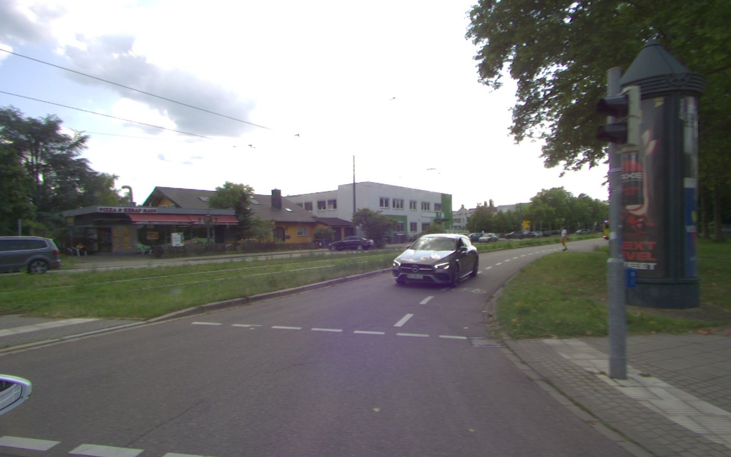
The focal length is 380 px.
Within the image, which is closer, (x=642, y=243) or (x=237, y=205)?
(x=642, y=243)

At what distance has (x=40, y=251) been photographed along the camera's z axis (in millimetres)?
17309

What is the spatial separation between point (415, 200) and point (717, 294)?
60700 millimetres

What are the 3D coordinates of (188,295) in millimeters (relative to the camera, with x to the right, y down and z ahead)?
(-4276, 1549, 9117)

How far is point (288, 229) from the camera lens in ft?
163

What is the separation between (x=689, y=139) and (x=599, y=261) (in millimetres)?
9535

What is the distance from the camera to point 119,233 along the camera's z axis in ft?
109

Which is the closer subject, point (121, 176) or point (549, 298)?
point (549, 298)

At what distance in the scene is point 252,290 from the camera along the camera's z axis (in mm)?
8914

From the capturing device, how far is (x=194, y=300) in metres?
8.12

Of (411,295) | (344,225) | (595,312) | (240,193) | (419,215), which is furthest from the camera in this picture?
(419,215)

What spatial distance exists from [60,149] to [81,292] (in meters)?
56.1

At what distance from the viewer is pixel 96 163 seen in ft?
172

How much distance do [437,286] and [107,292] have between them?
28.8 ft

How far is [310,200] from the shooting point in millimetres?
66653

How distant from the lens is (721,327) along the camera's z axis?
6327 millimetres

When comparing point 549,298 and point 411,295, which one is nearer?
point 549,298

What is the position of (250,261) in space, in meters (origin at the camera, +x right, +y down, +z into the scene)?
(-6.05, 1.67, 19.91)

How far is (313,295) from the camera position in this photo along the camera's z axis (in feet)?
30.7

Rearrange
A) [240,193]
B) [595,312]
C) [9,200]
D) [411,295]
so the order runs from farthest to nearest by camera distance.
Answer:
[240,193] → [9,200] → [411,295] → [595,312]

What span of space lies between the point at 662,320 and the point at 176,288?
11175 millimetres

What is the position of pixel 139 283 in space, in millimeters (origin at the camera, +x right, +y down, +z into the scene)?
(-7377, 1709, 12352)

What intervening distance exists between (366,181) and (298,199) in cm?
1588
